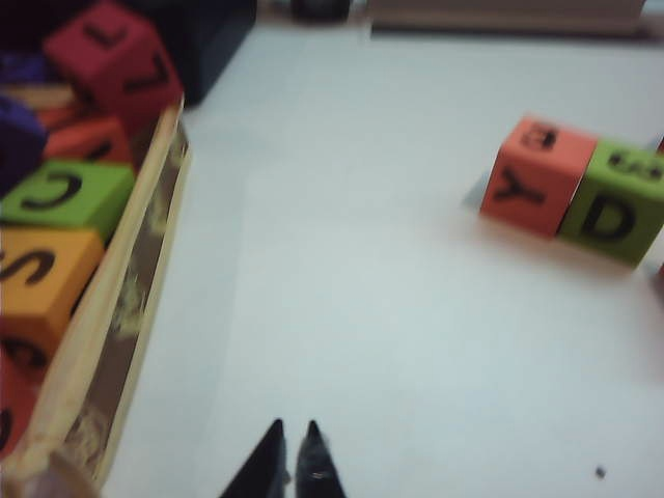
* **camera depth of the wooden tray near <126, 312> (mm):** 228
* **3D distance between the wooden tray near <126, 312> and the spot at <198, 277> (mm):** 54
* **more distant: the spot at <204, 97> or the spot at <369, 480>:** spot at <204, 97>
* **farther one between the spot at <496, 20> and the spot at <198, 277>:** spot at <496, 20>
* **lens-to-spot at <513, 165> distance (mm):** 298
